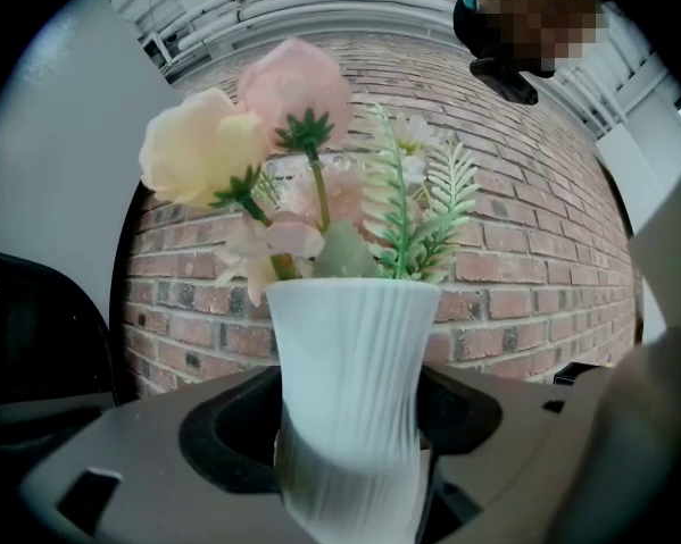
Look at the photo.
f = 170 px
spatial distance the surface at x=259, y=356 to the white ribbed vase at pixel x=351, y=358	23.0cm
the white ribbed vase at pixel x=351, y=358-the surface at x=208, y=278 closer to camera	the white ribbed vase at pixel x=351, y=358
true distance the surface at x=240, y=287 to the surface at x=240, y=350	9.6cm
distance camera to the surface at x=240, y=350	22.3cm
